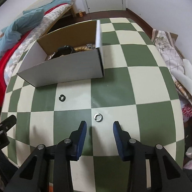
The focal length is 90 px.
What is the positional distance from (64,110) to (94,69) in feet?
0.306

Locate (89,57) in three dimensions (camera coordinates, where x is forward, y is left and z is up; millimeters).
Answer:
(124, 10, 55)

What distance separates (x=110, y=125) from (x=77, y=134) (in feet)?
0.223

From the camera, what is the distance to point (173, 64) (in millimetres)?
393

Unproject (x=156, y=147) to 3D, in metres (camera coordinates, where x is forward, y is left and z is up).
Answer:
(0.058, -0.053, -0.045)

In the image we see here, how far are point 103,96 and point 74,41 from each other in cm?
17.2

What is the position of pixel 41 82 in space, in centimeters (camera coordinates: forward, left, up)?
(17.9, 12.3, 3.2)

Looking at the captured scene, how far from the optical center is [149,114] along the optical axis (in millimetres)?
133

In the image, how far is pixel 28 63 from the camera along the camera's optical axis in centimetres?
16.7

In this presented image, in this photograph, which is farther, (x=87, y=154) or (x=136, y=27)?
(x=136, y=27)

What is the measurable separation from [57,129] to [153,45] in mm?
316

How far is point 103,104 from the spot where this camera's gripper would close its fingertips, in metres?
0.040

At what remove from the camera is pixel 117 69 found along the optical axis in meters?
0.176

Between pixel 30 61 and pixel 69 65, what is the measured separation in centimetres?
13.3

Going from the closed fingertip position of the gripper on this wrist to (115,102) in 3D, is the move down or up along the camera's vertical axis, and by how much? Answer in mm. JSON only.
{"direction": "up", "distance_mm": 32}

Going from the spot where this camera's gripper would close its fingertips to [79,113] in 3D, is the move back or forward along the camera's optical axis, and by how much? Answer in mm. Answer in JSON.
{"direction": "forward", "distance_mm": 29}

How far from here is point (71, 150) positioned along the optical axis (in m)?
0.067

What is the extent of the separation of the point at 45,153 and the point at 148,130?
0.146 metres

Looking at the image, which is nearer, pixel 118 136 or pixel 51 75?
pixel 118 136

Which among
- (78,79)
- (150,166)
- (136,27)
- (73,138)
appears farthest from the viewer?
(136,27)

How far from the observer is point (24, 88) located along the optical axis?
0.699 ft

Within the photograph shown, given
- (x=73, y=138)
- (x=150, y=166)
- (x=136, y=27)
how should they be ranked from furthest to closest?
(x=136, y=27) > (x=73, y=138) > (x=150, y=166)

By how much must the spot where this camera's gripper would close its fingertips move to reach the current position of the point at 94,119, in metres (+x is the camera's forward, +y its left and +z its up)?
(0.020, 0.009, 0.004)

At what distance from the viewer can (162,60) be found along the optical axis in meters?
0.168

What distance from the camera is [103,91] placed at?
16.3cm

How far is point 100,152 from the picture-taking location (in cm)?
12.5

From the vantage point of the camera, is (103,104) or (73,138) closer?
(73,138)
